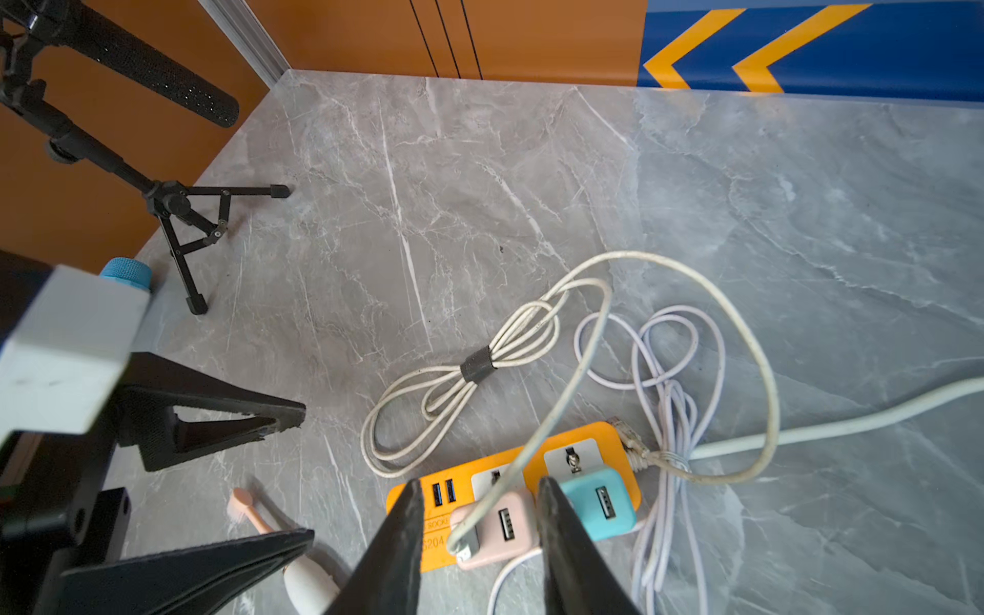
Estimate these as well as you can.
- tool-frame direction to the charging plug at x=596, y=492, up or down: down
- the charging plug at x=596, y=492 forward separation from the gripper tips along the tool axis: 4.9 cm
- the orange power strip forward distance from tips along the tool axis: 8.8 cm
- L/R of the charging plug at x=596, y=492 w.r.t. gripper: right
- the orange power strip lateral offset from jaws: 2.3 cm left
